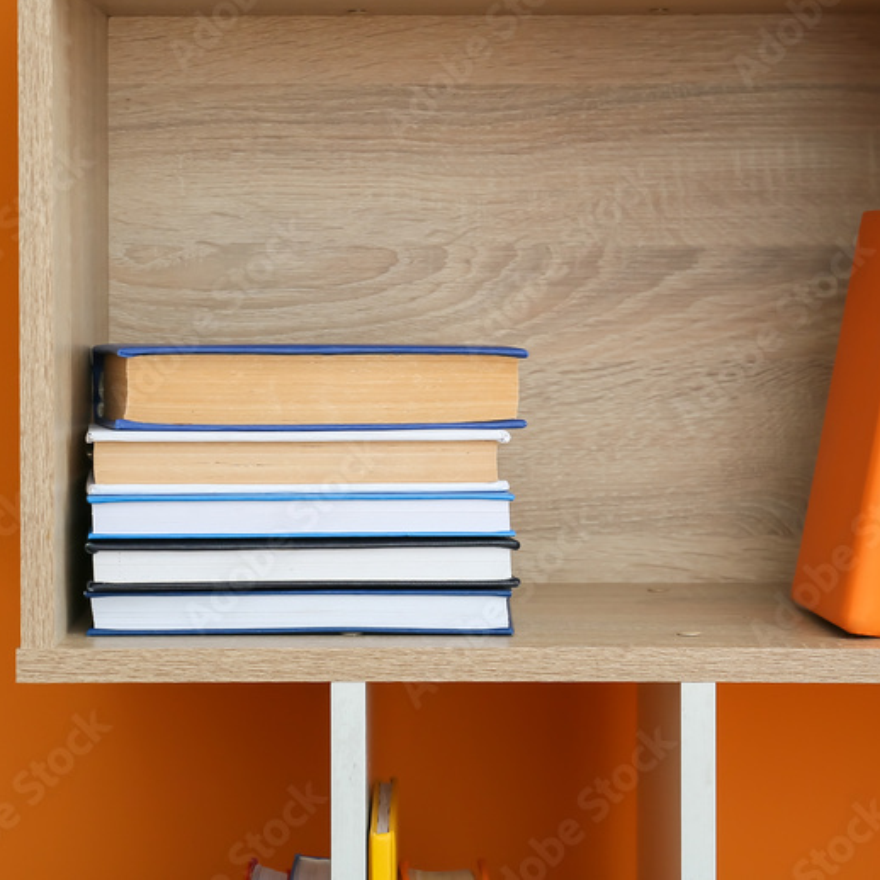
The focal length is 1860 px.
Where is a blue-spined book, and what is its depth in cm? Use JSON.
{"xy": [301, 561], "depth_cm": 95.6}
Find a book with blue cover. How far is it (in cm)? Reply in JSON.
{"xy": [306, 386], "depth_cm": 95.8}
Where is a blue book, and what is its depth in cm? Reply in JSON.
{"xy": [303, 612], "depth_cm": 95.7}
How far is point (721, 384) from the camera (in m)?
1.098
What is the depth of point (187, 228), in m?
1.098
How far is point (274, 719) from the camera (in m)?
1.143
